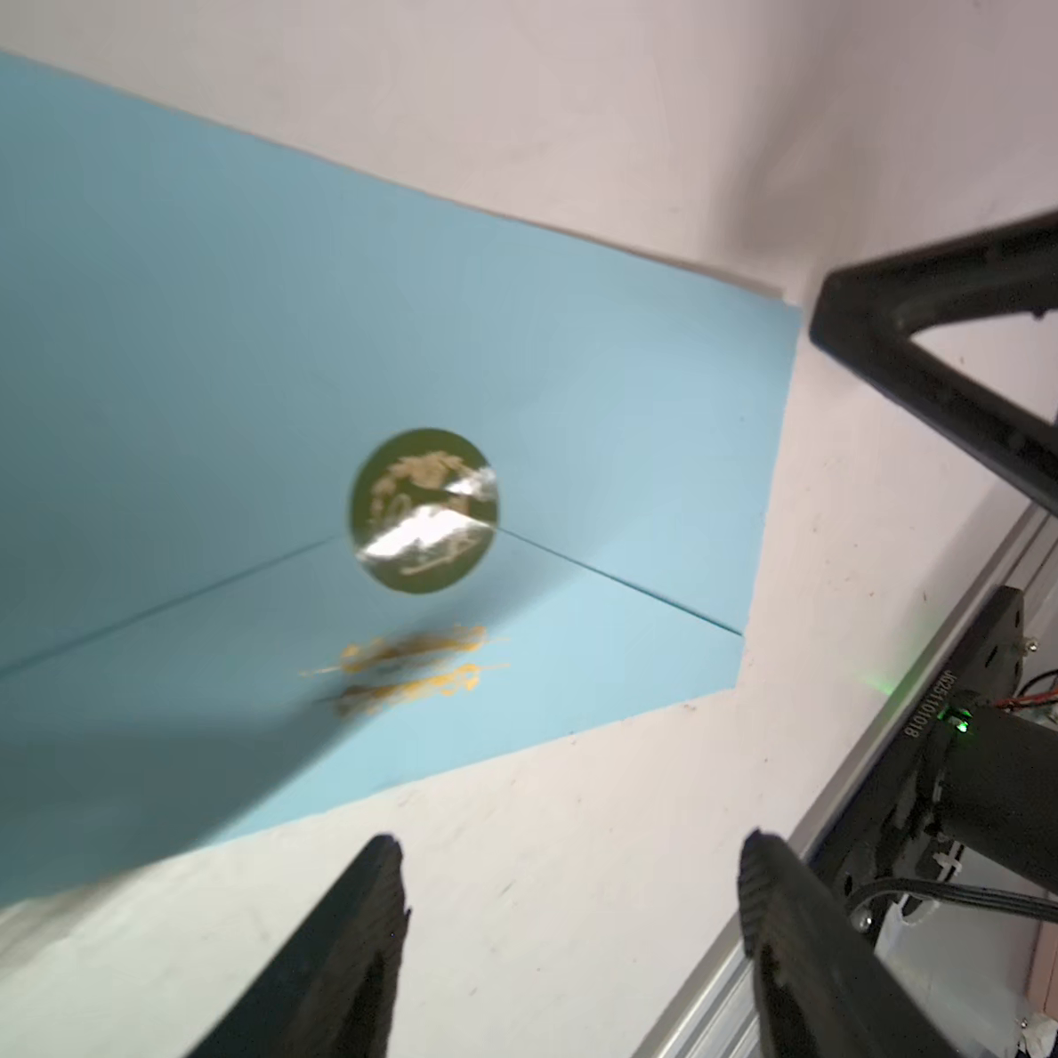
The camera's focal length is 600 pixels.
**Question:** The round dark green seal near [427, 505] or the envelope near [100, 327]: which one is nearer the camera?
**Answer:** The envelope.

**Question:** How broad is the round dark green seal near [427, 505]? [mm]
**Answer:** 29 mm.

